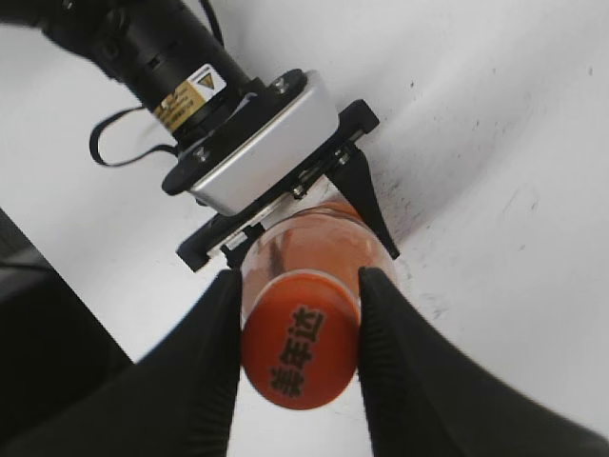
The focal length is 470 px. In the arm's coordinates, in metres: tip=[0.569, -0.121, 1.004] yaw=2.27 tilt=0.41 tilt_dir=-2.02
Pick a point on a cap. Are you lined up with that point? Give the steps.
Cap: pixel (298, 353)
Spot straight below the gripper: (302, 309)
Offset right in the picture ≈ 0.003 m
Offset up in the picture ≈ -0.005 m
Picture right, in the arm's axes = (cos(yaw), sin(yaw)) = (cos(2.27), sin(2.27)) = (-0.644, 0.765)
Picture up, in the arm's axes = (-sin(yaw), cos(yaw)) = (-0.765, -0.644)
Move = offset right × picture right + offset up × picture up = 0.003 × (-0.644, 0.765) + (-0.005) × (-0.765, -0.644) = (0.002, 0.006) m
Target = tip + move = (0.569, -0.121) + (0.002, 0.006) = (0.571, -0.115) m
Distance to move = √(0.002² + 0.006²) = 0.006 m
Lined up (within 0.02 m)? 0.006 < 0.02, so yes
